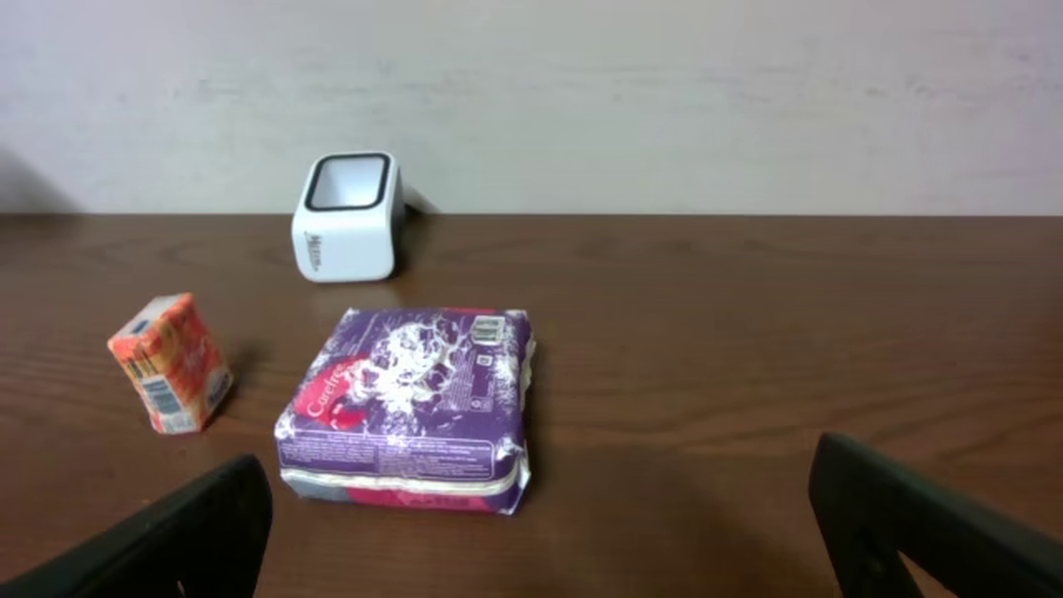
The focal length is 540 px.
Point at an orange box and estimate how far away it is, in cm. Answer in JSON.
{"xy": [163, 348], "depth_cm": 30.6}
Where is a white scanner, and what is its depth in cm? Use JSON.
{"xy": [349, 210], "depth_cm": 46.5}
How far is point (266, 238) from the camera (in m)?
0.580
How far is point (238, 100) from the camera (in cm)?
56.6
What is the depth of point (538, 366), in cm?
38.2
